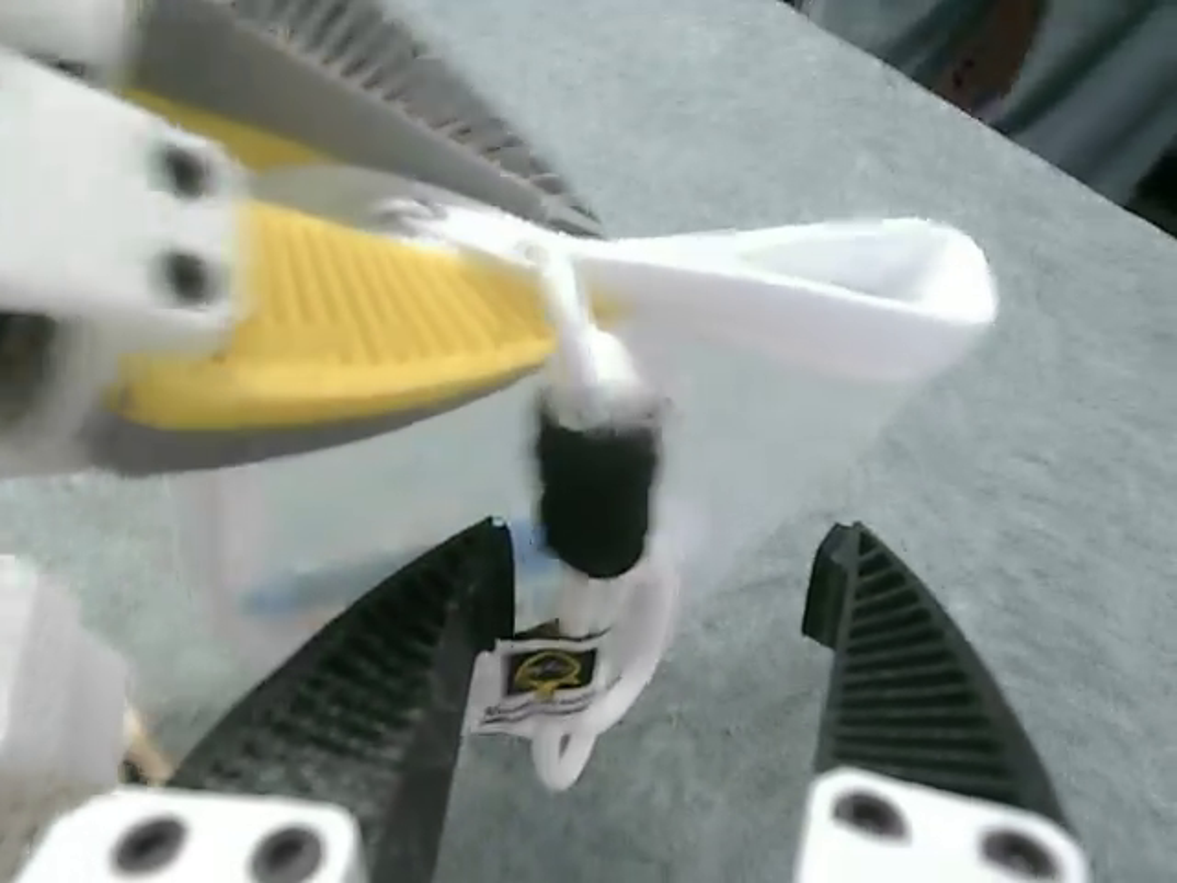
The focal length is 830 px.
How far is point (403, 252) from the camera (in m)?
0.104
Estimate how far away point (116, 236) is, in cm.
6.9
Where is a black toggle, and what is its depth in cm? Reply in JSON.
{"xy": [589, 482], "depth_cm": 12.1}
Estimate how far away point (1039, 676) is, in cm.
30.7
